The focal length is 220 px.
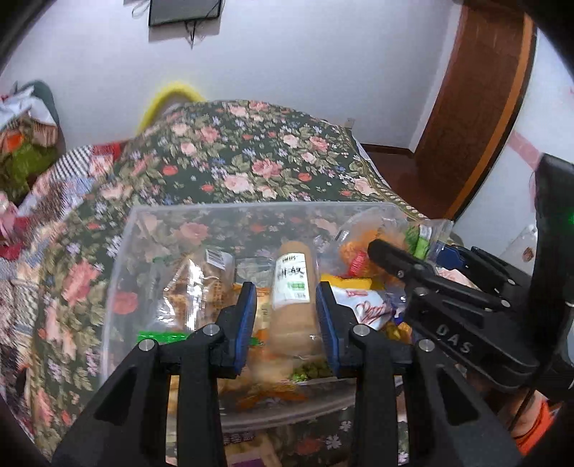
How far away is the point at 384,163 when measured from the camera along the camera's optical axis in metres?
1.750

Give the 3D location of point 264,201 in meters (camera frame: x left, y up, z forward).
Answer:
(0.039, 0.051, 0.361)

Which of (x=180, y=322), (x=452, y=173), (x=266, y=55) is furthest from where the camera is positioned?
(x=452, y=173)

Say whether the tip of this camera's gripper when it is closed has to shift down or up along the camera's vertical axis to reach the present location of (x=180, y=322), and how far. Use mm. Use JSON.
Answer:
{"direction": "down", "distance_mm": 25}

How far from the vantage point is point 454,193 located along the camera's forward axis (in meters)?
1.477

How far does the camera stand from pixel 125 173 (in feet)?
1.137

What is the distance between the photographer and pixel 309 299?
5.61 inches

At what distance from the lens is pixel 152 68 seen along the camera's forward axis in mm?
813

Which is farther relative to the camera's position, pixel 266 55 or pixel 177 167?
pixel 266 55

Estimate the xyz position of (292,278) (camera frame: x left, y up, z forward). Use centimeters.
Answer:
(-0.3, -3.2, 15.4)

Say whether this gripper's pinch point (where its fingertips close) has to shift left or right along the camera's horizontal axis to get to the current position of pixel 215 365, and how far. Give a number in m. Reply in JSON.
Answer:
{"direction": "left", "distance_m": 0.024}

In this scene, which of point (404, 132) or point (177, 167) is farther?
point (404, 132)

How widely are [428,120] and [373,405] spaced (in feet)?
7.598

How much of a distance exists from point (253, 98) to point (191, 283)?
1.402 meters

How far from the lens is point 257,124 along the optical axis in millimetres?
507

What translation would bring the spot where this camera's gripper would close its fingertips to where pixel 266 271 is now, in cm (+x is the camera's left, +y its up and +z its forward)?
(2.1, -0.3, 8.4)

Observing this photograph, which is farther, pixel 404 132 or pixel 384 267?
pixel 404 132

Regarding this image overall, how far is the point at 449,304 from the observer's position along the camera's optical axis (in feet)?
0.258

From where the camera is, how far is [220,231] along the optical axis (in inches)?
7.19

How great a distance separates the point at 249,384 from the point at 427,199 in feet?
6.127

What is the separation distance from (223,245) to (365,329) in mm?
149

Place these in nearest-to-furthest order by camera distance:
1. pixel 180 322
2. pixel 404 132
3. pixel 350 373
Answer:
pixel 350 373
pixel 180 322
pixel 404 132

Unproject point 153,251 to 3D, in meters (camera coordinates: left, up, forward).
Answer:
(0.114, -0.016, 0.162)

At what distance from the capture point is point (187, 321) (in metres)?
0.127

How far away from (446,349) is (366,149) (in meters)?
2.021

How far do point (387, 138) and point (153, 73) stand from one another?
195.5cm

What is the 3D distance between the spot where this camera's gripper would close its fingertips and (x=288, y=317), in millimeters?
22
